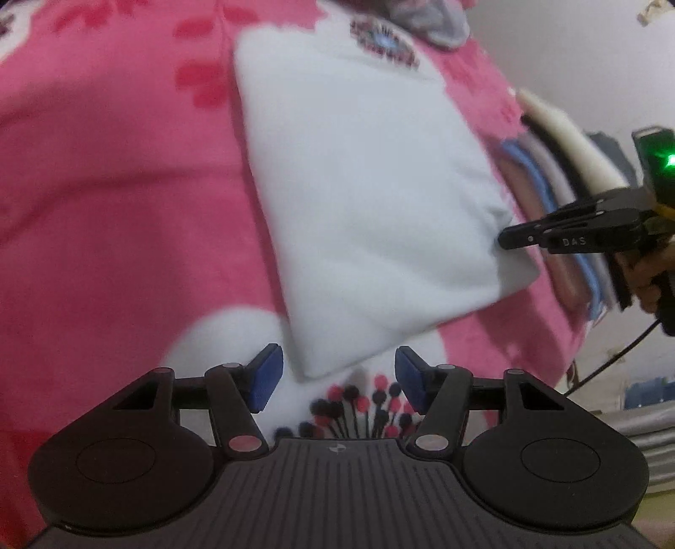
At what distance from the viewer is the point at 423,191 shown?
0.239 meters

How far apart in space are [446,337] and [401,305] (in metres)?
0.052

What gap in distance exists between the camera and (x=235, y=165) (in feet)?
0.652

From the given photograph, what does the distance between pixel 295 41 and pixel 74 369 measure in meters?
0.320

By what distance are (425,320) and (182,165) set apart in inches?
7.64

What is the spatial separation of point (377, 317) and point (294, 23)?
37.3 centimetres

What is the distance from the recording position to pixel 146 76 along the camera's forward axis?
0.622 feet

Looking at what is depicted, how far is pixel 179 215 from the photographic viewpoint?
0.553ft

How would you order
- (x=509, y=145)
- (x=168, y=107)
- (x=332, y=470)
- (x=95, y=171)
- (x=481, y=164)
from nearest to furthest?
(x=332, y=470) < (x=95, y=171) < (x=168, y=107) < (x=481, y=164) < (x=509, y=145)

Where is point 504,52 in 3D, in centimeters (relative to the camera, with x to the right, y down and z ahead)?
(89.7, -123.7, 120.8)

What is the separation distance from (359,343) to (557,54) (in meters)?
1.738

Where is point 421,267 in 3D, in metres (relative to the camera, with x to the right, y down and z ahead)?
(0.059, -0.011, 0.220)

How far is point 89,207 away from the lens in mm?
141

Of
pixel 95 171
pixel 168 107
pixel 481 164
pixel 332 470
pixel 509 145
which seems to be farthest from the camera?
pixel 509 145

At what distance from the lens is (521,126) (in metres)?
0.548

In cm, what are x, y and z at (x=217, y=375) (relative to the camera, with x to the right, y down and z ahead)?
(-3.9, 3.0, 9.5)

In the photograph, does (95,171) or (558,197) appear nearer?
(95,171)

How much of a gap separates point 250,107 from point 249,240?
10.2cm

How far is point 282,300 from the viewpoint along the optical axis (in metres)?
0.181

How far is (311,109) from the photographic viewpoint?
0.728 feet

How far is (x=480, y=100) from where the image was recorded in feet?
1.572

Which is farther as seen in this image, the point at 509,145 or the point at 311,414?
the point at 509,145
